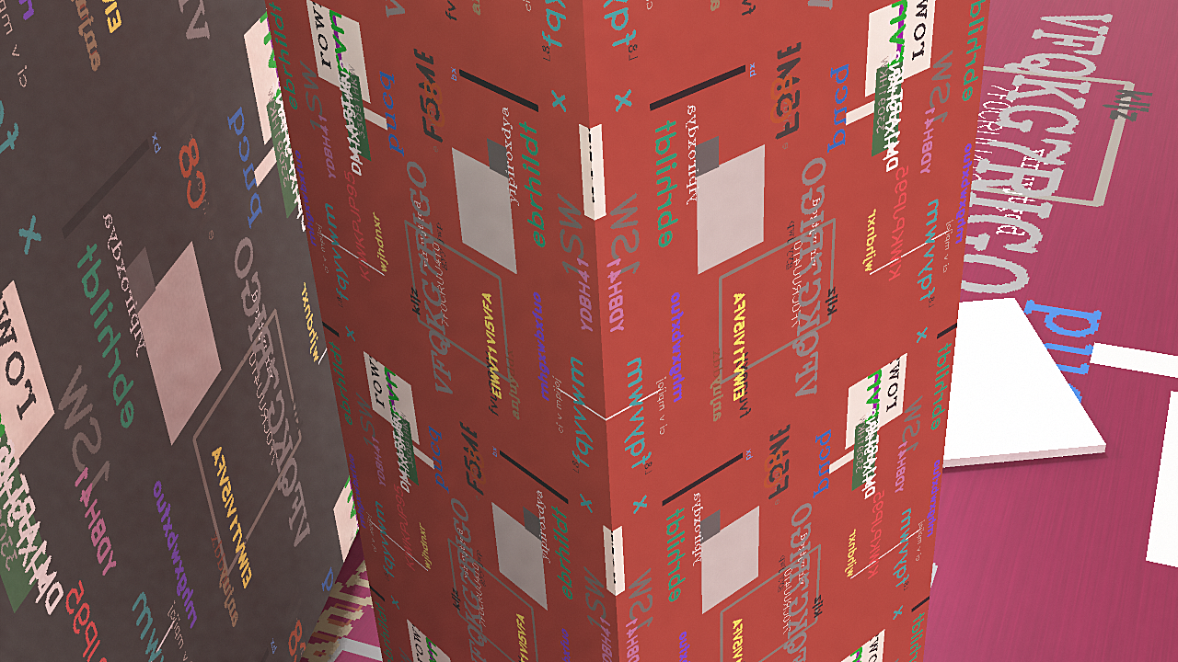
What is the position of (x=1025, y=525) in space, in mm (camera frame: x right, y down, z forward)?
(102, 46, 345)

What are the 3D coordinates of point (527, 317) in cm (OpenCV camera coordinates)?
(-0.7, -0.2, 18.0)

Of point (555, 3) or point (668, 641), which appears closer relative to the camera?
point (555, 3)

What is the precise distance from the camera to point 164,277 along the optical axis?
0.246 m

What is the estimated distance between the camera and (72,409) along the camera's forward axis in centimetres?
21.8

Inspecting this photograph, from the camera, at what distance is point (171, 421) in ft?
0.824

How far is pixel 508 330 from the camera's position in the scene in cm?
18.5

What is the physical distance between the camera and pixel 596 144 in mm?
156

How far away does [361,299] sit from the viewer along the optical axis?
216mm

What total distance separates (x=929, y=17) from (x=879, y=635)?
4.24 inches

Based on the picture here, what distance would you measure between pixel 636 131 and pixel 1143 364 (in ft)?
0.915

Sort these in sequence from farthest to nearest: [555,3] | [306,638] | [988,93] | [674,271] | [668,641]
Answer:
[988,93], [306,638], [668,641], [674,271], [555,3]

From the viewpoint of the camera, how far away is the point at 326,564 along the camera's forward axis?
0.332 metres

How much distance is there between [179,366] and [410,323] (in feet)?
0.215

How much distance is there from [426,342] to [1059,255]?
0.294 m

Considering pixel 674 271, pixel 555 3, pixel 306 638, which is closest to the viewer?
pixel 555 3

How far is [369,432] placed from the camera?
233 mm

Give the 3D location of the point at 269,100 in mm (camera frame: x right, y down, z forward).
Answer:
(-62, -45, 287)

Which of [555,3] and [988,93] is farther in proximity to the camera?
[988,93]

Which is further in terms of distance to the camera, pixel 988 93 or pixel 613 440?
pixel 988 93

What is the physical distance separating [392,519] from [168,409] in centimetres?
4.4

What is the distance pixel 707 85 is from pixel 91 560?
126 mm

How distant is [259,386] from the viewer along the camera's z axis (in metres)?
0.289
